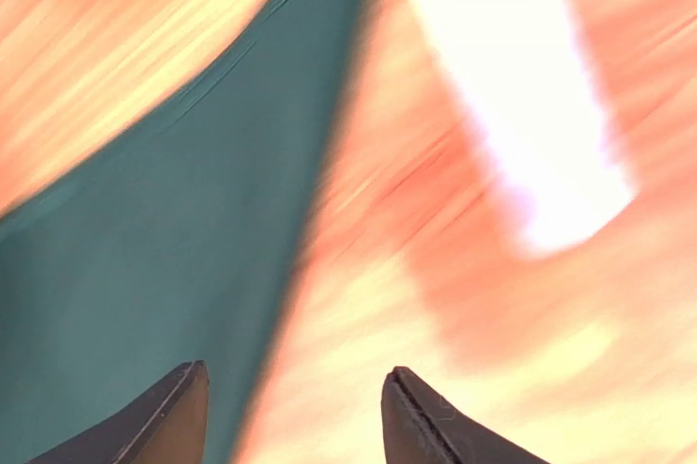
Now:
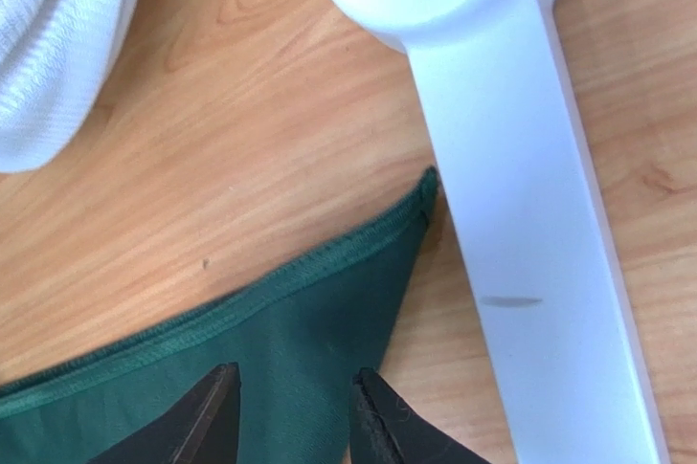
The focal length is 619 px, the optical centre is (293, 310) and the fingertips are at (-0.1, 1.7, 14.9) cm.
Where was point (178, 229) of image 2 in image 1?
[177, 18]
